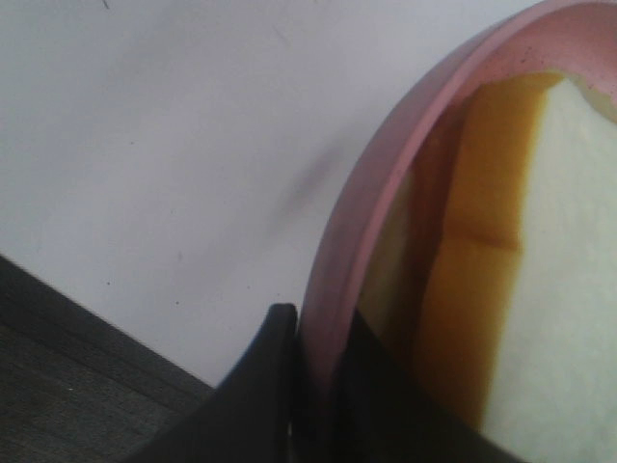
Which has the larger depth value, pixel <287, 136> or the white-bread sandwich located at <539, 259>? pixel <287, 136>
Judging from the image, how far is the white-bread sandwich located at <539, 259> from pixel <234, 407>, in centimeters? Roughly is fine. approximately 9 cm
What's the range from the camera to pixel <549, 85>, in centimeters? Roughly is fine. approximately 13 cm
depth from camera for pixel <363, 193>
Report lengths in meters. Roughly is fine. approximately 0.10 m
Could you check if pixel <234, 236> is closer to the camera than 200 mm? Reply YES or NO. NO
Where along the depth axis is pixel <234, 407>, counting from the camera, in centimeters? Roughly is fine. approximately 7 cm
